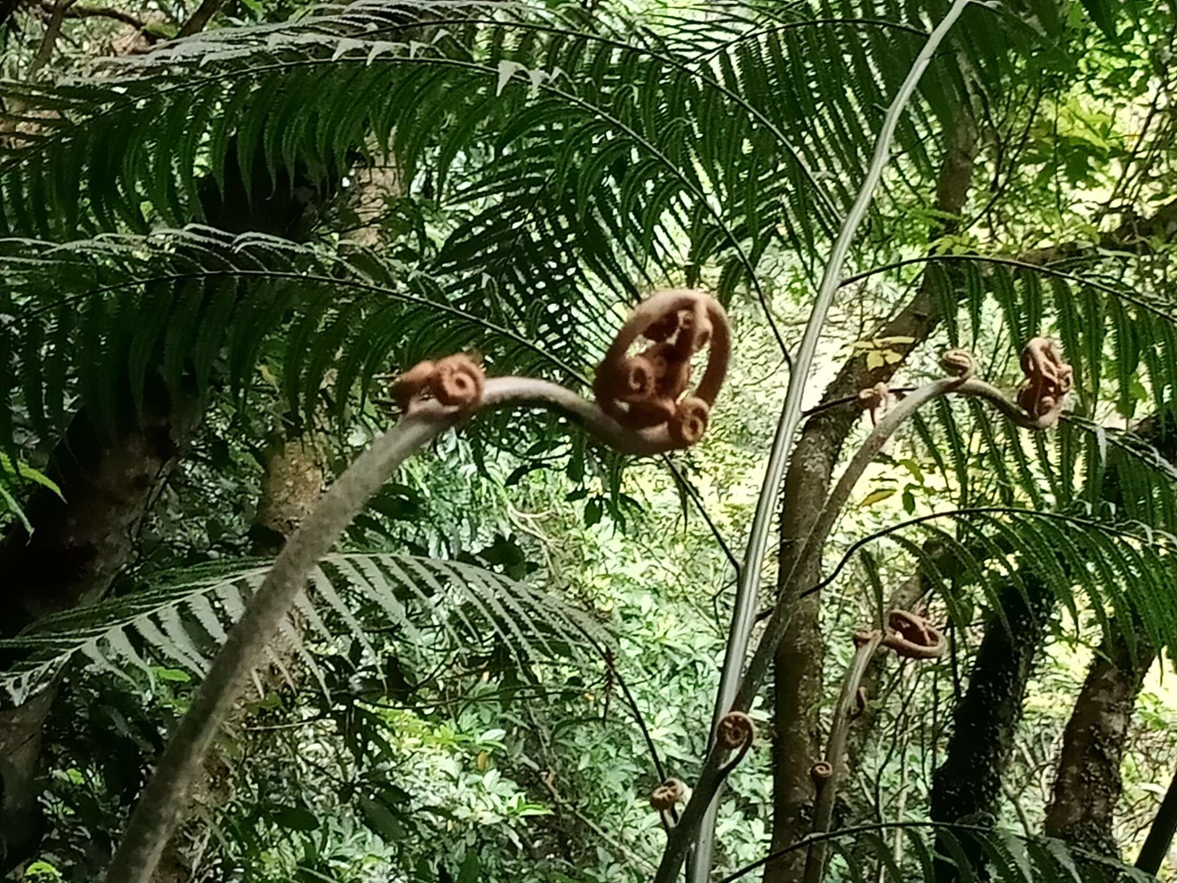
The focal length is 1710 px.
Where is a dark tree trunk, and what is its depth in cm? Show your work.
Location: (1097, 749)
Edge pixels: (1076, 843), (1120, 633)
Size in the image = sqrt((1120 - 1076)^2 + (843 - 633)^2) = 215 px
True size ≈ 45.0 cm
Distance = focal length * true size / size in the image = 1710 * 45.0 / 215 = 357.9 cm
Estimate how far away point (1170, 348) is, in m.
2.608
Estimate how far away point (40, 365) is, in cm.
268.1
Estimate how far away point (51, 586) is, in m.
3.015
